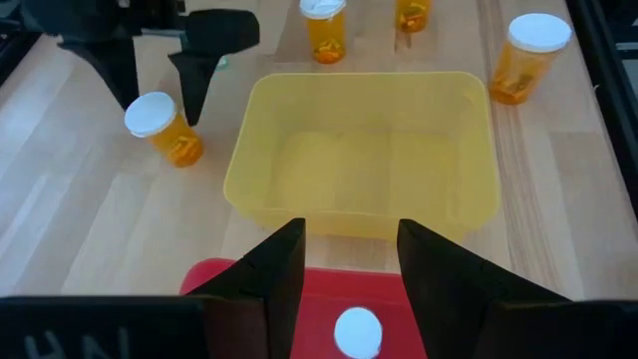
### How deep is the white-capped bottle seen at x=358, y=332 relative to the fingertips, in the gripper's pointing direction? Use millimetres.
44

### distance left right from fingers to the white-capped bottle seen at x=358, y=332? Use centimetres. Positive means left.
-1.0

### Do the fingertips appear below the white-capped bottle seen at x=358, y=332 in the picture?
no

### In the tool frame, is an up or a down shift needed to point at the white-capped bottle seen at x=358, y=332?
down

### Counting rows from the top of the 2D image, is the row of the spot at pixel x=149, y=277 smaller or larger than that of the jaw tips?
larger

